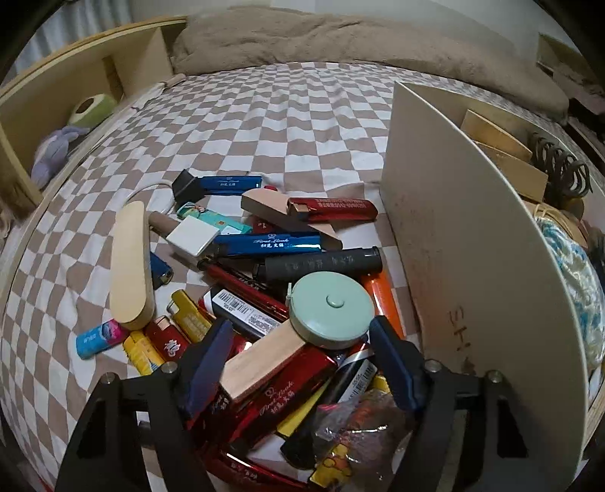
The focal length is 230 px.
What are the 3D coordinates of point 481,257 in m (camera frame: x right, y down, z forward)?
(0.076, -0.001, 0.075)

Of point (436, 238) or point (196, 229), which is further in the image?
point (196, 229)

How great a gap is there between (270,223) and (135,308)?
0.125 m

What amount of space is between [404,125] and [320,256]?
0.371ft

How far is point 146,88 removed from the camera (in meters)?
0.477

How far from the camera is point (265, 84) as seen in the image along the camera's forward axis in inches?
17.24

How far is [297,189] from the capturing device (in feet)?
0.726

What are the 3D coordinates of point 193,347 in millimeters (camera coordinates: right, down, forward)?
(-42, 34, 80)

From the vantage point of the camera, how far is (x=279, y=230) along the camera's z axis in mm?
187

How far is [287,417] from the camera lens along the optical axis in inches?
4.12

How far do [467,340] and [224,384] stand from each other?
0.383 feet

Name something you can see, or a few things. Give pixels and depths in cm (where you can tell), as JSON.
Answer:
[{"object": "wooden shelf", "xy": [57, 114]}, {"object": "mint round tape measure", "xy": [333, 309], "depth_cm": 12.3}, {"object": "cardboard shoe box", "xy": [473, 242], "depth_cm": 8.1}, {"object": "wooden block", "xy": [261, 363], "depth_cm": 10.6}]

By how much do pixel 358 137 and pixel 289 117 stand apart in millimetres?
121

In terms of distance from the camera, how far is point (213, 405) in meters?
0.099

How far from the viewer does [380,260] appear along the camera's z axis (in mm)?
154

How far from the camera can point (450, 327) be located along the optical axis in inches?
3.99

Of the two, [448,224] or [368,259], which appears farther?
[368,259]

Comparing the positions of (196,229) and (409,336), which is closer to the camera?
(409,336)
